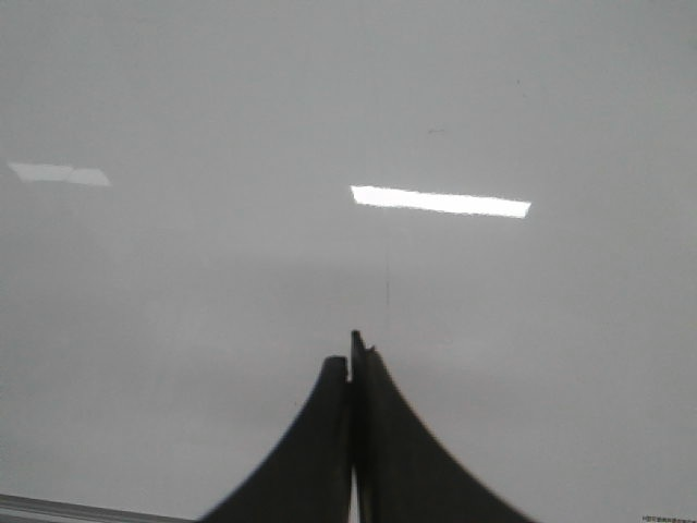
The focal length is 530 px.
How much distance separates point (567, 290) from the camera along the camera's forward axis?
0.314 meters

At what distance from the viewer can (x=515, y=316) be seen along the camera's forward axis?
318 millimetres

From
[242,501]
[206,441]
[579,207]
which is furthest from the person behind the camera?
[206,441]

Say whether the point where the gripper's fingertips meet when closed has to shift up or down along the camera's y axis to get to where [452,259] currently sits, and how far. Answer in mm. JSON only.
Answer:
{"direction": "up", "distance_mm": 25}

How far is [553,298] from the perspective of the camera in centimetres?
31.5

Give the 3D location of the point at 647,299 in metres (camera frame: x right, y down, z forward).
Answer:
(0.174, 0.029, 0.311)

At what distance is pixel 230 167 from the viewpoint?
1.070 feet

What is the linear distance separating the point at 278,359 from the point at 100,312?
0.116 metres

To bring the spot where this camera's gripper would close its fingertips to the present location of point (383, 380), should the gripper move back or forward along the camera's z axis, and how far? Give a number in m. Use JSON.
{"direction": "back", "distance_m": 0.018}

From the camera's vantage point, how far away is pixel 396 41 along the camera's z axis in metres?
0.313

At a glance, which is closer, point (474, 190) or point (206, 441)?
point (474, 190)

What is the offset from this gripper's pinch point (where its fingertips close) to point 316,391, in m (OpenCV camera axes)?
(-0.008, -0.006, -0.021)

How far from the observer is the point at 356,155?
318mm

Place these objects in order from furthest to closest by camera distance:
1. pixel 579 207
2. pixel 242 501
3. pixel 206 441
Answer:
1. pixel 206 441
2. pixel 579 207
3. pixel 242 501

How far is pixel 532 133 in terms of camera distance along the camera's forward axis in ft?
1.012

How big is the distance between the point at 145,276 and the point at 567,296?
25.5 cm

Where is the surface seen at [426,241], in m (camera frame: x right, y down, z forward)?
(0.048, -0.004, 0.318)

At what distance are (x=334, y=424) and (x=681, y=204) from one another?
0.974 feet

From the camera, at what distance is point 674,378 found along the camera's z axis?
318mm

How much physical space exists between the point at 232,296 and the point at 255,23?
164mm

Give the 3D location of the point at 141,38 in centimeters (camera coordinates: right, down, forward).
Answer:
(-12.3, -12.7, 32.8)

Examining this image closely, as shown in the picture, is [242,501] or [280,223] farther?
[280,223]

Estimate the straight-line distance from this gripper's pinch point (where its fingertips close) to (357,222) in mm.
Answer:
209

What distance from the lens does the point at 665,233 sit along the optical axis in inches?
12.09

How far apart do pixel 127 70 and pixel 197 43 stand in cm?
4.6

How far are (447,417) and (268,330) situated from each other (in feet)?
0.398
